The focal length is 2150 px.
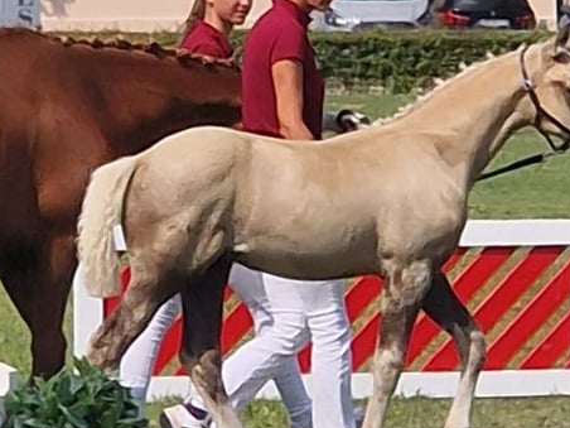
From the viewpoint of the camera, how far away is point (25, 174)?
863 cm

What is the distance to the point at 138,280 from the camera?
7844mm

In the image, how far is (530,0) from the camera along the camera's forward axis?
1697 inches

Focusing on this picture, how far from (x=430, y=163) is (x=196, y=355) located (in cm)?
114

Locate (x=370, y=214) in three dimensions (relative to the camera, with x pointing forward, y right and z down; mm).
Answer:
(7873, 312, 0)

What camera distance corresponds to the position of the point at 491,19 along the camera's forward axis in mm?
38692

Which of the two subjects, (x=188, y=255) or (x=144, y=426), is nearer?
(x=144, y=426)

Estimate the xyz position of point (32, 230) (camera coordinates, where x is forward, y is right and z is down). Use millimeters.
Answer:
(8668, -1015, 66)

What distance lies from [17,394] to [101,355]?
1754 millimetres

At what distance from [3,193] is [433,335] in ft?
10.8

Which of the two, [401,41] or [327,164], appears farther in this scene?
[401,41]

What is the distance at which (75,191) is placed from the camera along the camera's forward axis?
858cm

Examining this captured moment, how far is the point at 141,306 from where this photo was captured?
7863 millimetres

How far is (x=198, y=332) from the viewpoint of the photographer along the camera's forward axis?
26.5ft

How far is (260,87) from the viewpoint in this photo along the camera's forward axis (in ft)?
27.1

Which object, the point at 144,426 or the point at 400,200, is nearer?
the point at 144,426

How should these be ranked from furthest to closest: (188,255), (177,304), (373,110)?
1. (373,110)
2. (177,304)
3. (188,255)

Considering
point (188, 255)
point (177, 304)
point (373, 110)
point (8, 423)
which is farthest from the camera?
point (373, 110)

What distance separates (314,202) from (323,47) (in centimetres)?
1874

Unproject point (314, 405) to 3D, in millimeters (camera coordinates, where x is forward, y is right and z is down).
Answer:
(8429, 116, 752)

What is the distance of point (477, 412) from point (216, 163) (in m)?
3.31

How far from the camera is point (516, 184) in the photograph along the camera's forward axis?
18.6 metres

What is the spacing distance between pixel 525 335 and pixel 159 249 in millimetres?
3744
